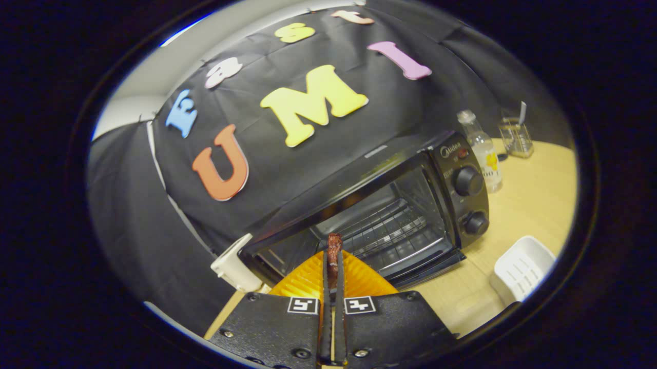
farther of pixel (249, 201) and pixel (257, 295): pixel (249, 201)
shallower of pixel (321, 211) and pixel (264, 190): pixel (321, 211)
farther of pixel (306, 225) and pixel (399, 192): pixel (399, 192)
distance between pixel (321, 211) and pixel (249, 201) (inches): 21.3
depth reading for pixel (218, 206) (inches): 24.4
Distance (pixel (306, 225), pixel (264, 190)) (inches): 18.7
